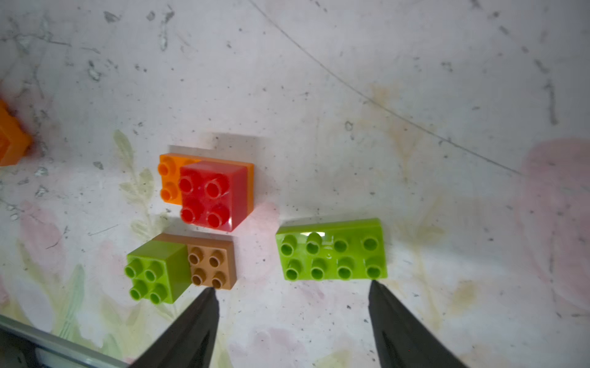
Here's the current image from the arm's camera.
How far do the arm's fingertips sit from the long green lego brick at (x=335, y=251) (millimetres)?
=> 36
